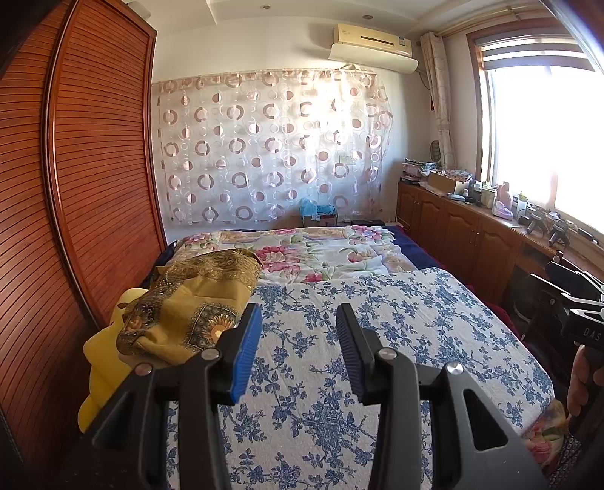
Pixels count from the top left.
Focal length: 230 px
Along the camera's viewing axis, the point at (299, 116) is 6.0 ft out.
The point at (148, 106) sits 2.8 ft from the camera.
Measured from the camera, the point at (289, 194) is 7.0 ft away.
Seen from the camera, the point at (353, 182) lies at a depth of 7.0 ft.
The point at (327, 255) appears at a camera distance of 4.0 ft.
